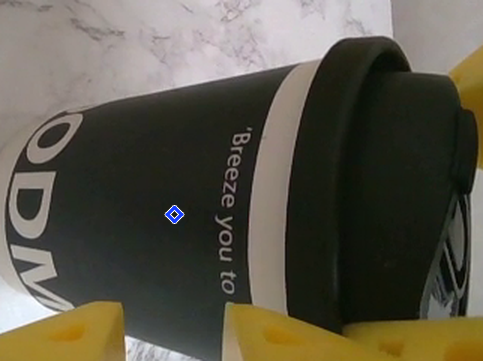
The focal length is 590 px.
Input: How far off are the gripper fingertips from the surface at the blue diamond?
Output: 1.3 inches
